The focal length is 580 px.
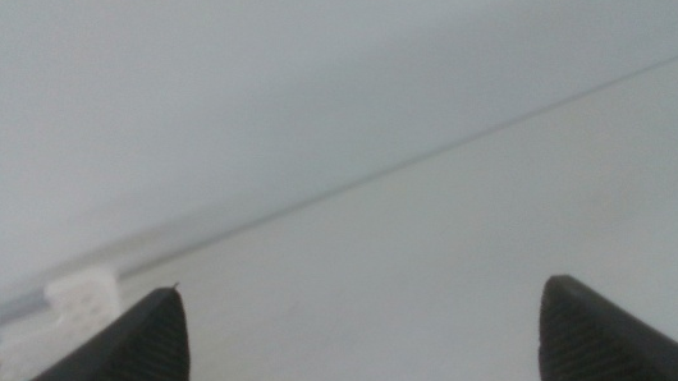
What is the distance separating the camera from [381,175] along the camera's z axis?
2.268 feet

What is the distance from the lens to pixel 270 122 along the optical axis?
57.3 cm

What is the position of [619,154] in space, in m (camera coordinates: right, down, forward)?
(0.318, -0.041, 0.650)

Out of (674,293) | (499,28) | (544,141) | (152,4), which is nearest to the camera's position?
(152,4)

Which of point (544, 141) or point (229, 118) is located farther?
point (544, 141)

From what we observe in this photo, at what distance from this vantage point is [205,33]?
18.69 inches

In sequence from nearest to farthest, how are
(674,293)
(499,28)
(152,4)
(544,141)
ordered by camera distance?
(152,4) → (674,293) → (499,28) → (544,141)

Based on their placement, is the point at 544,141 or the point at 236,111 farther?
the point at 544,141

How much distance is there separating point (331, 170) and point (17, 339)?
1.120 feet

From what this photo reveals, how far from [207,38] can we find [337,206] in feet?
0.865

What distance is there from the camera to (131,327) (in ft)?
0.318

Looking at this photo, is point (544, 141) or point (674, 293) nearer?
point (674, 293)

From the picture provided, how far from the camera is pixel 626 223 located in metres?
0.593

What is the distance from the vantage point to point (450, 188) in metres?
0.661

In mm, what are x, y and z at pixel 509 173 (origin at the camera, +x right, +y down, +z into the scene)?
(196, -20, 661)

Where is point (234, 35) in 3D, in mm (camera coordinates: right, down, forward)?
(-87, -131, 486)

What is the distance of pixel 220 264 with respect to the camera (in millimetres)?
649

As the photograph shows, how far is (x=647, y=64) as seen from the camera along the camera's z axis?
28.65 inches

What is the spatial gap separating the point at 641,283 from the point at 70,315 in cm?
51.2

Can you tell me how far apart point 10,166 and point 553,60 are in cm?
56.2

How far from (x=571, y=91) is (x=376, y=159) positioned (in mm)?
262

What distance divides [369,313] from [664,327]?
0.884 feet

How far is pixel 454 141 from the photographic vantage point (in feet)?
2.301
